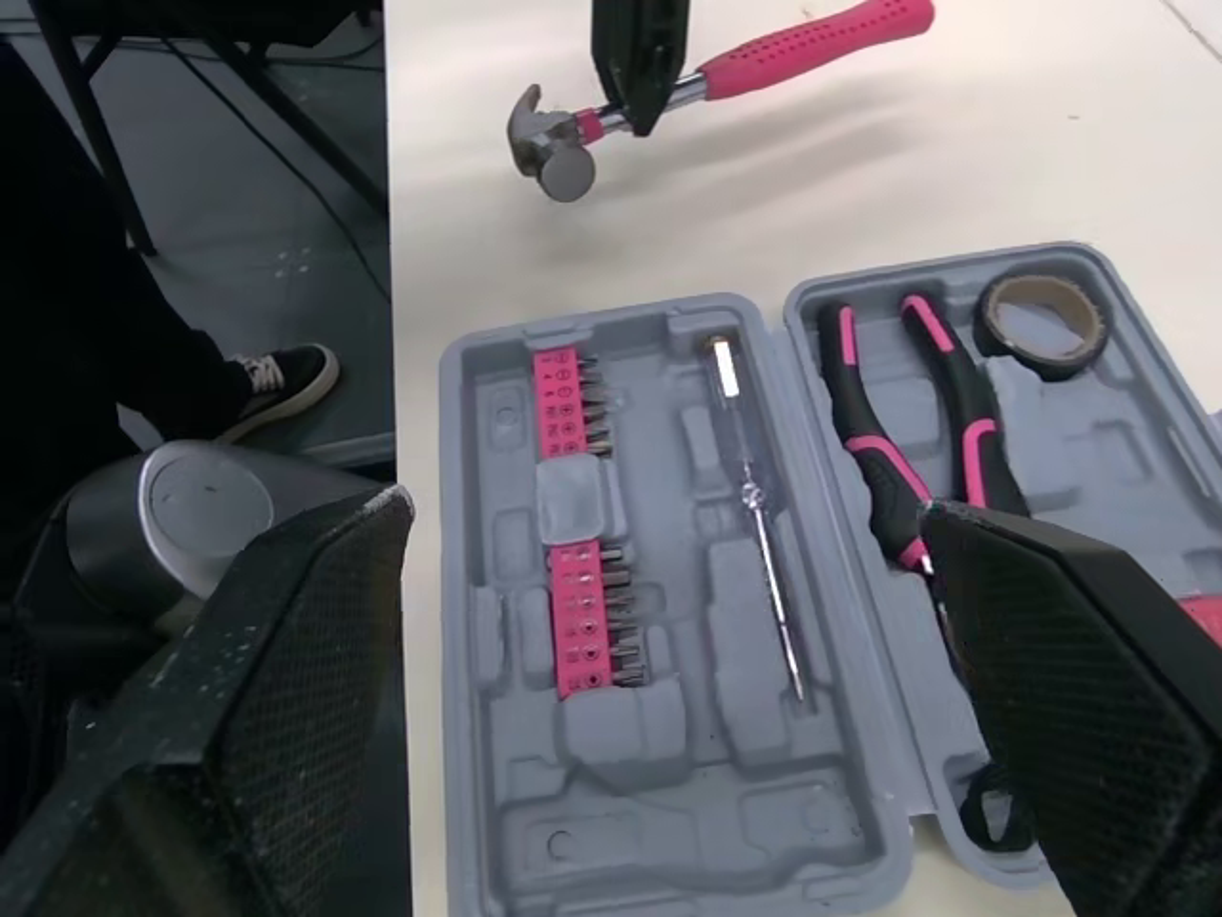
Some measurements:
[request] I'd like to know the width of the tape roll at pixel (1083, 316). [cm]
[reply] To grasp the tape roll at pixel (1083, 316), the gripper must open about 4.3 cm.
